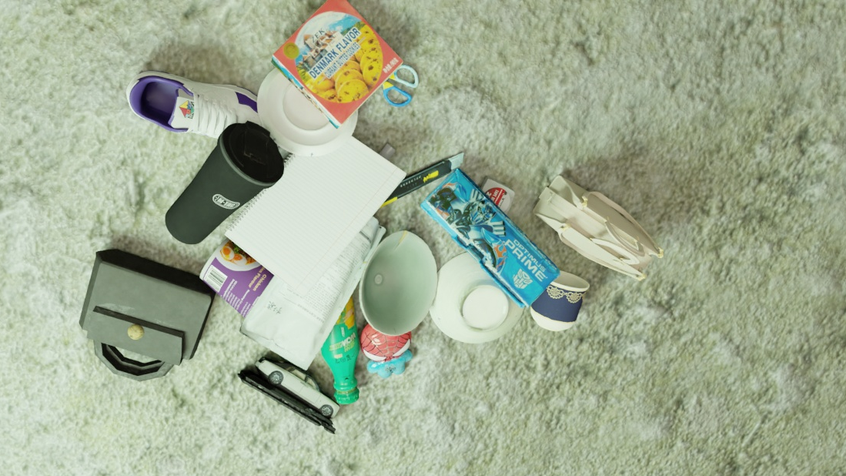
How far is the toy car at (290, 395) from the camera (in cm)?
125.1
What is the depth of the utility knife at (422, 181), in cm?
117.3
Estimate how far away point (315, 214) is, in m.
1.088
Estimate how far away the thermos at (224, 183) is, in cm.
108.5
